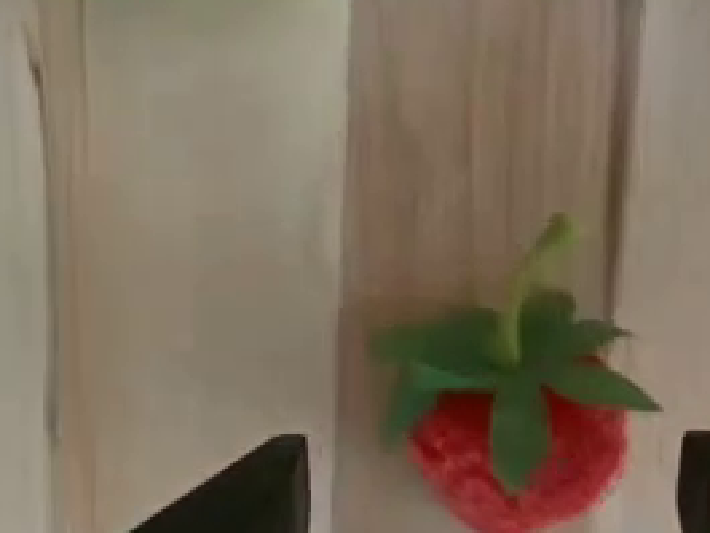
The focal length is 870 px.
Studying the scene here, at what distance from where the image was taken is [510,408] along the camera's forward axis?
11.0 centimetres

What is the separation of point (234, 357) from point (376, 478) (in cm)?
3.2

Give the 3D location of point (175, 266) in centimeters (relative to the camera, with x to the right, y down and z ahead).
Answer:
(-3.0, 0.0, 15.2)

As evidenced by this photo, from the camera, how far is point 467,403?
0.397 feet

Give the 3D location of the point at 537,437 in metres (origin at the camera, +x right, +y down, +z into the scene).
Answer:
(0.023, 0.022, 0.108)

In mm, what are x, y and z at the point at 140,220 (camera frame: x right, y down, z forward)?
(-36, -8, 153)

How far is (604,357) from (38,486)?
106 mm

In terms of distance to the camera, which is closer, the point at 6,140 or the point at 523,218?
the point at 523,218

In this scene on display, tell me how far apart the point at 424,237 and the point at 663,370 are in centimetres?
4.4

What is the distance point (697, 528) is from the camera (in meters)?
0.095

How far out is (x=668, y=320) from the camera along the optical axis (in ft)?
0.440

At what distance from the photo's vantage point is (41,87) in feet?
0.503

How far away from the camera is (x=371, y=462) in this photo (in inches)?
5.78

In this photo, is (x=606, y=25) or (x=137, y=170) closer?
(x=606, y=25)

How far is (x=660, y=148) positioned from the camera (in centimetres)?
13.0

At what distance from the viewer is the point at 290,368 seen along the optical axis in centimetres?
15.0

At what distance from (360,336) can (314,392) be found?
13 millimetres

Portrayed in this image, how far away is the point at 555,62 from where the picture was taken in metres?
0.132

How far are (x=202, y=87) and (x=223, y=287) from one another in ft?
0.110

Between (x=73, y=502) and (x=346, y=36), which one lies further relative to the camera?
(x=73, y=502)

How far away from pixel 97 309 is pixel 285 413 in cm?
3.8
